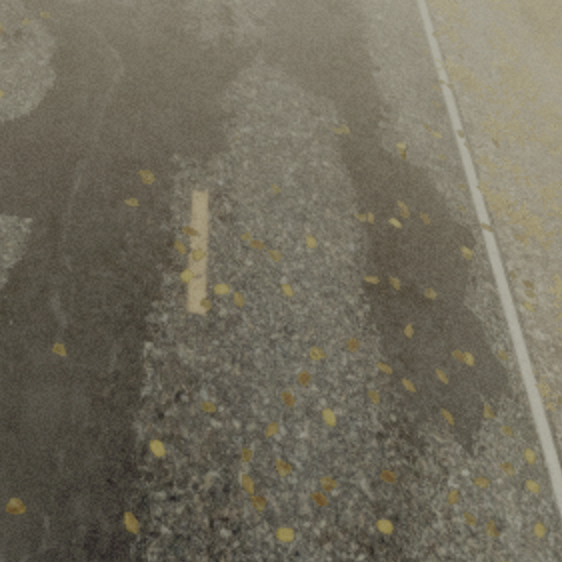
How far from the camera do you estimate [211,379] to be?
549 cm

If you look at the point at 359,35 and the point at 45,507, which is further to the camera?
the point at 359,35

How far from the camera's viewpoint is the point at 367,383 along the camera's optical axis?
613 cm

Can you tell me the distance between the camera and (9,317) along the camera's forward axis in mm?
5116

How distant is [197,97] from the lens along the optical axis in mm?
7515

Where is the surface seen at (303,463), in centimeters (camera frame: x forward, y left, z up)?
(539, -15, -154)

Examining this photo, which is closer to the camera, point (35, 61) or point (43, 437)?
point (43, 437)

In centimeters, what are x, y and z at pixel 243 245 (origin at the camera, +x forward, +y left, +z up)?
(650, 43, 35)

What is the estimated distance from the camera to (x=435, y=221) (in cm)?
791

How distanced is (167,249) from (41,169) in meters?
1.50

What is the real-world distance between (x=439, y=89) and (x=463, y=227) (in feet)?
8.49

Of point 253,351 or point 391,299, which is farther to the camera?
point 391,299

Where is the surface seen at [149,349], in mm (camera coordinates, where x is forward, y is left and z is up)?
(5428, 1173, -599)

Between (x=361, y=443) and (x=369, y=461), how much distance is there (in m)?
0.17

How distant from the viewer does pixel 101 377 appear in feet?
16.8

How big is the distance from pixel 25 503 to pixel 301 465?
225cm

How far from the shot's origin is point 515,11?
40.5 ft

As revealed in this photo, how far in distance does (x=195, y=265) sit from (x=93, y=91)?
2.48m

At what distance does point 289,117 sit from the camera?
312 inches

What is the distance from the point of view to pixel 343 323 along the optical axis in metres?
6.43

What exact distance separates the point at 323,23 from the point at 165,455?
271 inches

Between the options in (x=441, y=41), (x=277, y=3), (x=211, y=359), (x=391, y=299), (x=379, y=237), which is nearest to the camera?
(x=211, y=359)

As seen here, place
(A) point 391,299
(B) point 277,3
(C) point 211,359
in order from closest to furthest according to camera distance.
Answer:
(C) point 211,359 → (A) point 391,299 → (B) point 277,3
